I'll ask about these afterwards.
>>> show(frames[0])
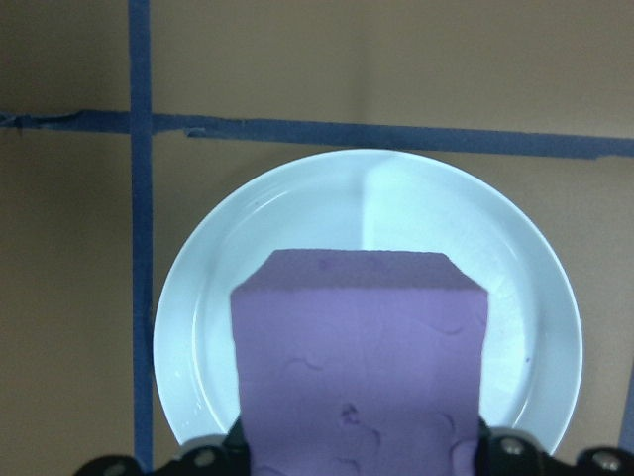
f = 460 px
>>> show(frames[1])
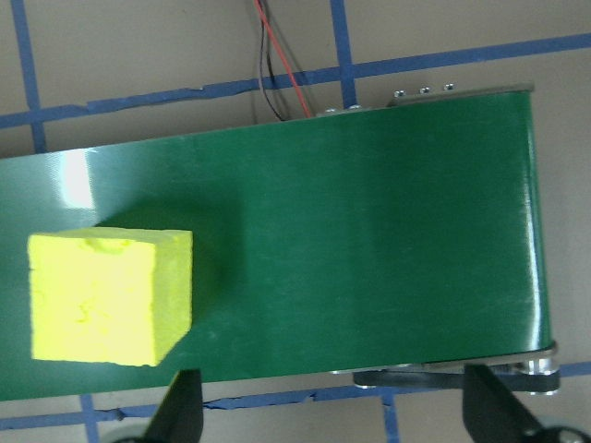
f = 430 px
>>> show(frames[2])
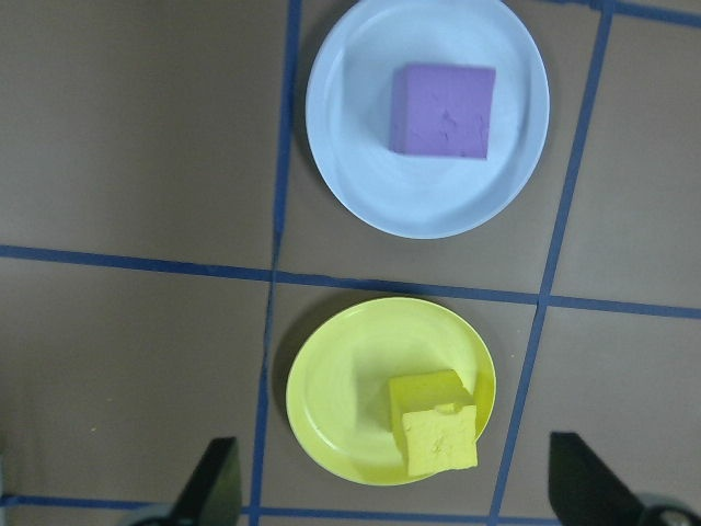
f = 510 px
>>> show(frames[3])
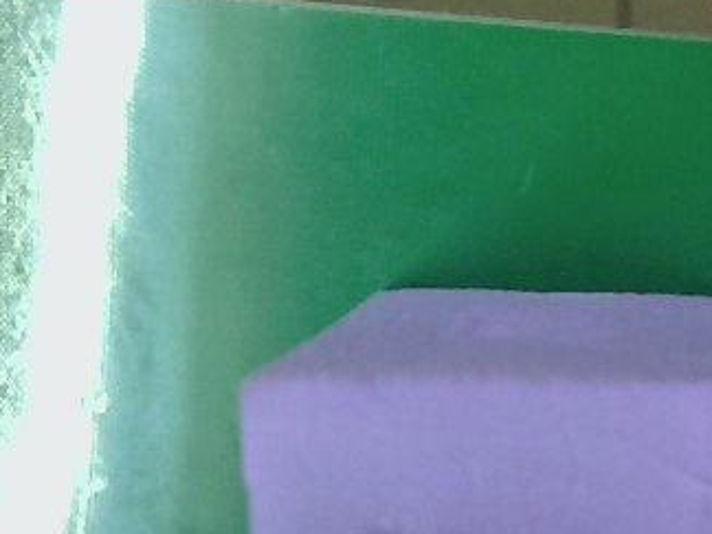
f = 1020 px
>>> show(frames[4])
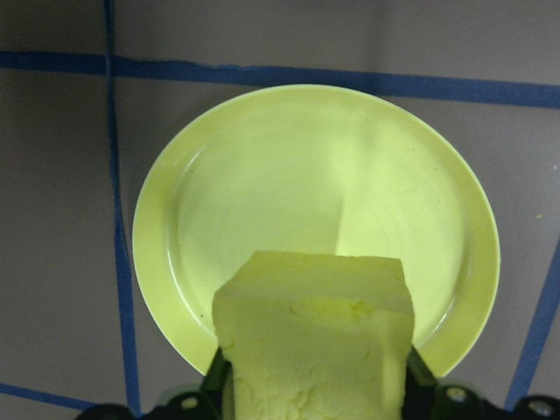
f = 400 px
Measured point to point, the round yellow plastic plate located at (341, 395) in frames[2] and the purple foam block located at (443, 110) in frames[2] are 0.264 m apart.
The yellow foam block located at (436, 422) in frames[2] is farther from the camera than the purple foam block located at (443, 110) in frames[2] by 0.065 m.
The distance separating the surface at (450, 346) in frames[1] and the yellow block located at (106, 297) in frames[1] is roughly 0.190 m.
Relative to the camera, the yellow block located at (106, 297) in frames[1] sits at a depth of 0.204 m.
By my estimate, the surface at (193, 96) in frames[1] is 0.316 m from the camera.
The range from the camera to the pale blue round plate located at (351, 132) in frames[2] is 0.395 m.
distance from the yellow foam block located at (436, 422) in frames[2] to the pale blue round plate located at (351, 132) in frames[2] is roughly 0.237 m
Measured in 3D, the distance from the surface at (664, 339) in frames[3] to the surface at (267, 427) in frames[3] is 0.051 m.
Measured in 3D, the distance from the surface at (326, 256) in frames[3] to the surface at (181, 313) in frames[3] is 0.027 m.
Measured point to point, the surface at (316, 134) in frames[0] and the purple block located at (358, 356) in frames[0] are 0.124 m apart.
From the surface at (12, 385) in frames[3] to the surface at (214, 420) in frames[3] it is 0.038 m.
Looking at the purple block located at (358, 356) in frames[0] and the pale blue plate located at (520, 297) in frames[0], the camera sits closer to the purple block.
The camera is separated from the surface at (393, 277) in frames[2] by 0.438 m.
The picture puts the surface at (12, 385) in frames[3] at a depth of 0.184 m.
